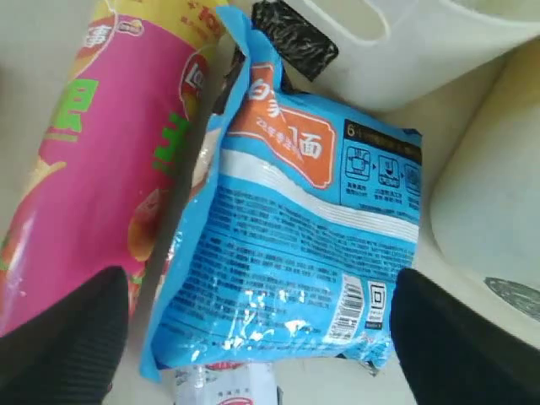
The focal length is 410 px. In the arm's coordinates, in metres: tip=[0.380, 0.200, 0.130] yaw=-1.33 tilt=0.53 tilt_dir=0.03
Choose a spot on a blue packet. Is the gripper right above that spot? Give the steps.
Blue packet: pixel (297, 232)
Where the gripper would land: (252, 284)
Error right in the image ≈ 0.018 m
Error up in the image ≈ 0.020 m
Image right, in the arm's axes = (cos(yaw), sin(yaw)) = (cos(-1.33), sin(-1.33)) = (0.238, -0.971)
Image up, in the arm's axes = (-sin(yaw), cos(yaw)) = (0.971, 0.238)
Move = error right × image right + error up × image up = 0.018 × (0.238, -0.971) + 0.020 × (0.971, 0.238) = (0.024, -0.013) m
Target = tip + move = (0.380, 0.200) + (0.024, -0.013) = (0.404, 0.187) m
Distance to move = √(0.024² + (-0.013)²) = 0.027 m
Lined up (within 0.02 m)? 0.027 ≥ 0.02, so no
